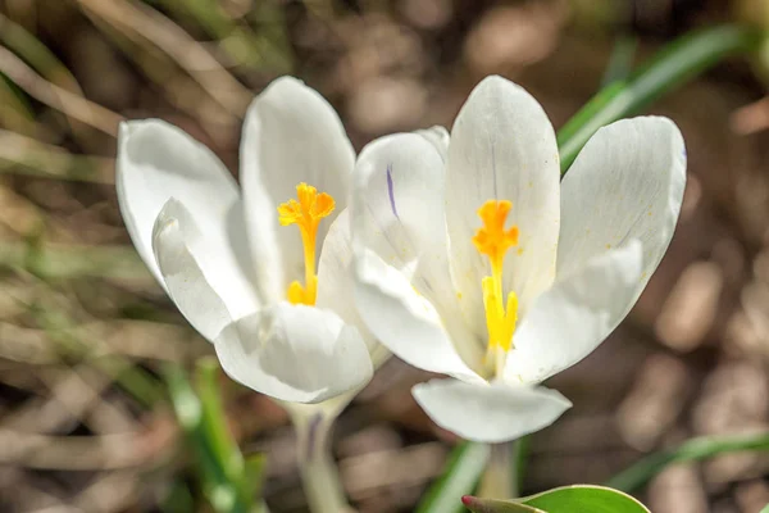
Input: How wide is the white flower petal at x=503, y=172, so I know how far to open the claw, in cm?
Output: 1.7 centimeters.
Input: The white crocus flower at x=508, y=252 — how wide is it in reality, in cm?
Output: 5.0 centimeters.
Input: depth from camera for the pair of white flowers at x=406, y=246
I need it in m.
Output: 0.201 meters.
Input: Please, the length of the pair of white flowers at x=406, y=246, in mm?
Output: 77 millimeters.
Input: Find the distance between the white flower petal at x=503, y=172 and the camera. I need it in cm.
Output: 20.2 centimeters.
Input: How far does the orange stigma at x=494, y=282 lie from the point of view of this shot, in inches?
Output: 8.0 inches.
